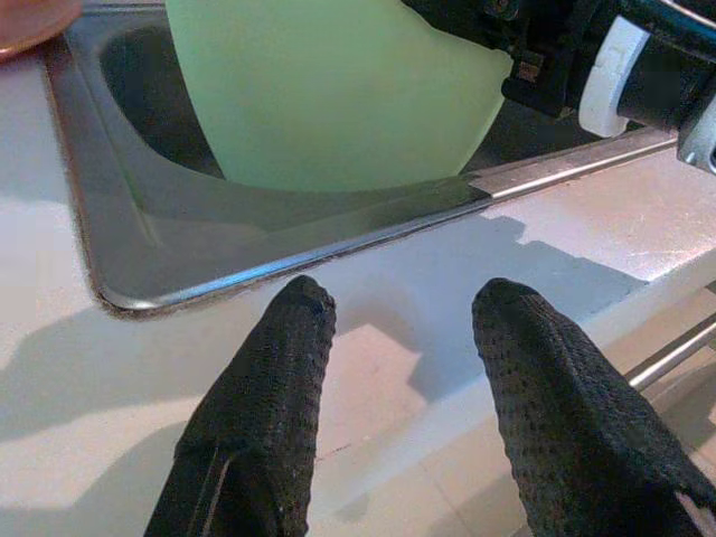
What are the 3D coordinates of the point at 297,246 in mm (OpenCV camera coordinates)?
(-25, -9, 173)

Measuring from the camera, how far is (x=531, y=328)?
0.078 meters

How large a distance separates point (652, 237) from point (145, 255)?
214 mm

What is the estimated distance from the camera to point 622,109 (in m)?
0.149

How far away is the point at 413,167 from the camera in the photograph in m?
0.235

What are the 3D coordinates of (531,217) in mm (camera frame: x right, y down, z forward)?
(76, -23, 205)

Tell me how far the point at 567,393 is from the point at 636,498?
1.5 centimetres

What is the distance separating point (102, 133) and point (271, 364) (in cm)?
21.9

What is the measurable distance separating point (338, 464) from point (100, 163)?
0.578 feet

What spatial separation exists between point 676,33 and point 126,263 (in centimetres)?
18.6

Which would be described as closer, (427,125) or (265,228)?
(265,228)

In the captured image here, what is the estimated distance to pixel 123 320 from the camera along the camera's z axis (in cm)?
14.0

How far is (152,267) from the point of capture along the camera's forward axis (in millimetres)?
157

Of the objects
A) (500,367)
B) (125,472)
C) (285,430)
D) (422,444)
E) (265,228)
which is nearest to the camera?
(285,430)

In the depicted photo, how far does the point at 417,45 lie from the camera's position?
0.196m

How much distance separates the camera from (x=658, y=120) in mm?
144

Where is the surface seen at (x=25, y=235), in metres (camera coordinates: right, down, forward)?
(-0.124, -0.012, 0.165)

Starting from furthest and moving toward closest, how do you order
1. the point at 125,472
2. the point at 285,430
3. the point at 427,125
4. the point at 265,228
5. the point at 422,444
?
the point at 427,125 → the point at 265,228 → the point at 422,444 → the point at 125,472 → the point at 285,430

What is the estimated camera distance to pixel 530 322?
7.9 cm

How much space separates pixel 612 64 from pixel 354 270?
0.106 m

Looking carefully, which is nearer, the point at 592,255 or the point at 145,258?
the point at 145,258

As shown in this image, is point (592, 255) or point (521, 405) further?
point (592, 255)

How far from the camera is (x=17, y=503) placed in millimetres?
104
